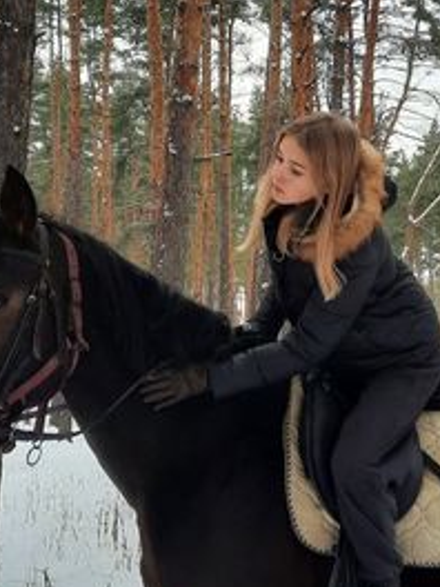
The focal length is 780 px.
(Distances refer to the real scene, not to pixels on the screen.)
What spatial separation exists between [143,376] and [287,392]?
1.92 ft

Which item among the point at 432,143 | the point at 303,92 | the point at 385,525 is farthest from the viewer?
the point at 432,143

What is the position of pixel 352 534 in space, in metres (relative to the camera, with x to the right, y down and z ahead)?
(0.47, 0.85, 2.72)

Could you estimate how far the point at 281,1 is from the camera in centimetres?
1701

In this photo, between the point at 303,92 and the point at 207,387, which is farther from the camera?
the point at 303,92

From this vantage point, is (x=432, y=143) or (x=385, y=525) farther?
(x=432, y=143)

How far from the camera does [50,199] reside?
2825 centimetres

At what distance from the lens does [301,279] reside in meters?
2.97

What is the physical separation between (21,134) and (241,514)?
5285 mm

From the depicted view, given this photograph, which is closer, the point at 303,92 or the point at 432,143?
the point at 303,92

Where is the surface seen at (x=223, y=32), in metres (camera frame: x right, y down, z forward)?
(0.11, -6.80, 20.45)

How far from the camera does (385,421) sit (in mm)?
2790

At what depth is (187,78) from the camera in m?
8.95

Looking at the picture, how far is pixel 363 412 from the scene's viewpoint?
2.81 metres

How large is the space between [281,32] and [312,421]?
16.3 metres

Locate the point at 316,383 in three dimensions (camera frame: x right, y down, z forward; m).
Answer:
(0.37, 0.34, 2.97)

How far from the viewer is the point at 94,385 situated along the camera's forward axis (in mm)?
2993

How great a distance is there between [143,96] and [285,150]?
22.0 meters

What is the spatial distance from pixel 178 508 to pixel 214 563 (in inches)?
9.4

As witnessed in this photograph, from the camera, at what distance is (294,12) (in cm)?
1130

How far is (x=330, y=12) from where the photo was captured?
63.2 feet

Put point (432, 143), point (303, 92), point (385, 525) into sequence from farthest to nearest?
point (432, 143), point (303, 92), point (385, 525)

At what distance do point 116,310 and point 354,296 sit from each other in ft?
2.91
